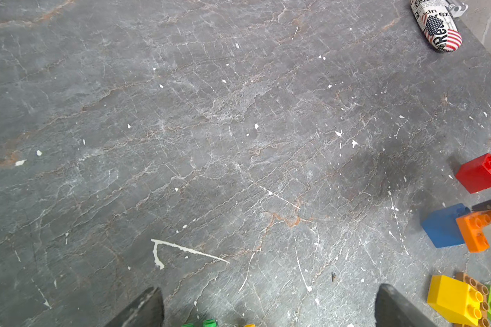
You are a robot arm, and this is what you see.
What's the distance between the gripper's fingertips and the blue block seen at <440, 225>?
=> 26 cm in a straight line.
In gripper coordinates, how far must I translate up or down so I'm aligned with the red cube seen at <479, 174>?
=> The TCP, moving up or down in the tool frame to center on the red cube seen at <479, 174>, needs to go 6 cm down.
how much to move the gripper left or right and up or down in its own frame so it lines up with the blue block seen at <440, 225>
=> Move 19 cm to the right and 9 cm down.
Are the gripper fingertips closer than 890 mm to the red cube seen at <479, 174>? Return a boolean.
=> true
